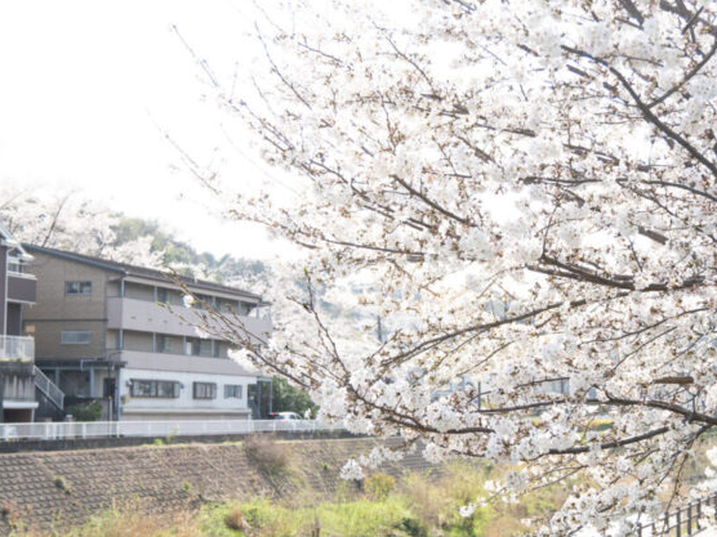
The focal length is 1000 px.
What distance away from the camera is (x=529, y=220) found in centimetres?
586

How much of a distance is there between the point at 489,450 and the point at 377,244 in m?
1.86

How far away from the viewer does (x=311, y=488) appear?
118 feet

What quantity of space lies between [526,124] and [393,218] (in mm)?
1008

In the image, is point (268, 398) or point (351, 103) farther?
point (268, 398)

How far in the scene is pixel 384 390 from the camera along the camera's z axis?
547 centimetres

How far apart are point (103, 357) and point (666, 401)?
3888 centimetres

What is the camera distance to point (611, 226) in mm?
5883

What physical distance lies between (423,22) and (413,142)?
2.88ft

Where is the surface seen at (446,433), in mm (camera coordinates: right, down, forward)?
(507, 948, 5680)

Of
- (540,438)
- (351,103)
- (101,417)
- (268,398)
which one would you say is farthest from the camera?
(268,398)

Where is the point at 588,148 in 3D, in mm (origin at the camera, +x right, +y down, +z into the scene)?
(1398, -731, 5986)

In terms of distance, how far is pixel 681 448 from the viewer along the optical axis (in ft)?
18.3

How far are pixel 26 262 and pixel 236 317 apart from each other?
39313 mm

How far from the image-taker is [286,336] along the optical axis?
20.8ft

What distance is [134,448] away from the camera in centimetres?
3124

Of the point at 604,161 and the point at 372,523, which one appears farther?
the point at 372,523

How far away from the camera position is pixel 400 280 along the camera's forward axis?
7.04m

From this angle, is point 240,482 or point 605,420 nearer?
point 605,420

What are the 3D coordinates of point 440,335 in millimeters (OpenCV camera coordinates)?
(523, 427, 6336)

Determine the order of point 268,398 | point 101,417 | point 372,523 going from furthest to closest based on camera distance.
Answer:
point 268,398
point 101,417
point 372,523

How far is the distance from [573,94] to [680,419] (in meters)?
2.00

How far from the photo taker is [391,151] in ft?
19.5
